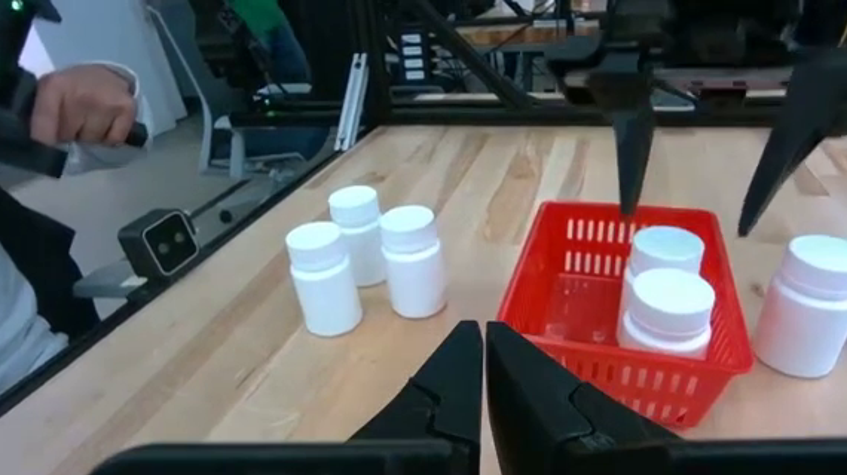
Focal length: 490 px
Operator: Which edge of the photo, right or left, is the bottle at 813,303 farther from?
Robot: left
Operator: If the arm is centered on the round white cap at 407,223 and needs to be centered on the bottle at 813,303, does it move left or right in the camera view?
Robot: right
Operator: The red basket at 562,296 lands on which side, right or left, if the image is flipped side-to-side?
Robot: left
